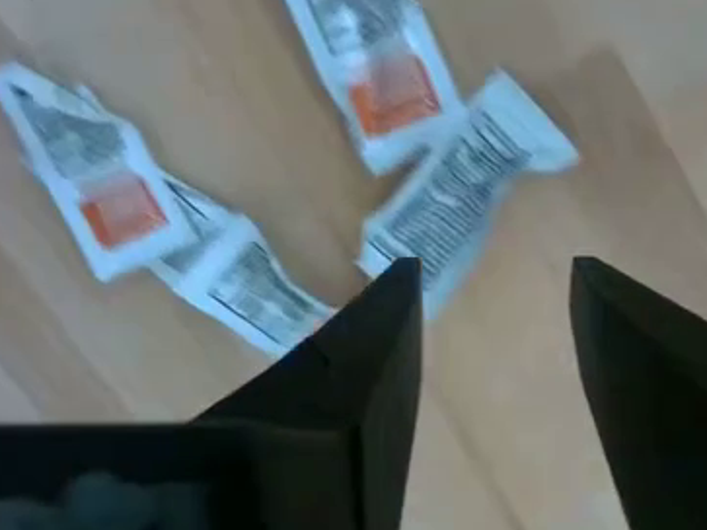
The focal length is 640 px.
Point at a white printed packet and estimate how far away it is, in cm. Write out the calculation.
Location: (88, 156)
Edge pixels: (43, 77), (147, 264)
Apparent size = sqrt((147 - 43)^2 + (264 - 77)^2) = 214 px
Physical size ≈ 5.6 cm
Depth = focal length * physical size / apparent size = 640 * 5.6 / 214 = 16.7 cm
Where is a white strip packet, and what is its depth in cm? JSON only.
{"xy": [226, 275], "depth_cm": 17.6}
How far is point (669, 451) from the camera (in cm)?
7.2
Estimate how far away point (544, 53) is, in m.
0.159
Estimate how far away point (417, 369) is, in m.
0.095
